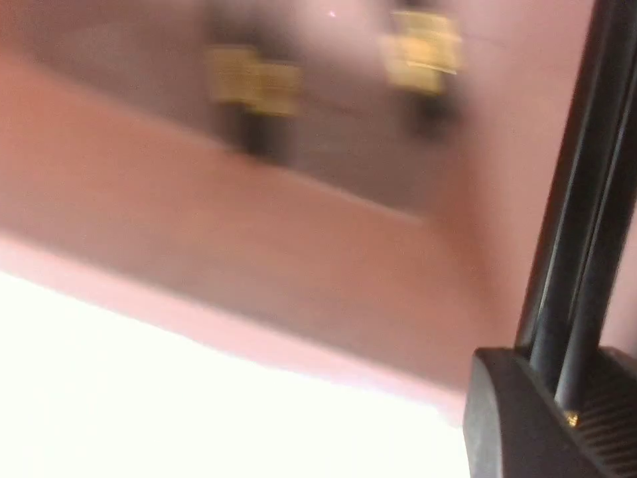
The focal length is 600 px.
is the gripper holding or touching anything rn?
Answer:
Nothing that I can see
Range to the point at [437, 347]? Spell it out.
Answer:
One hundred ninety-three millimetres.
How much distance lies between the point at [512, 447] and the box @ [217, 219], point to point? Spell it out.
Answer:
One hundred forty-two millimetres.
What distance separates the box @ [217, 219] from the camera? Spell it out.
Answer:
Two hundred eight millimetres.
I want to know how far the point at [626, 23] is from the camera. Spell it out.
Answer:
One hundred one millimetres.
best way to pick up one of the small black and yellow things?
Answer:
Pinch it gently by its sides
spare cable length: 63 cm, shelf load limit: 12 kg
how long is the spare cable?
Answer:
The spare cable is 63 cm long.
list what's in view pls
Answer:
A pinkish open box or tray with two blurry black and yellow items inside, a bright white surface, and part of a black gripper.
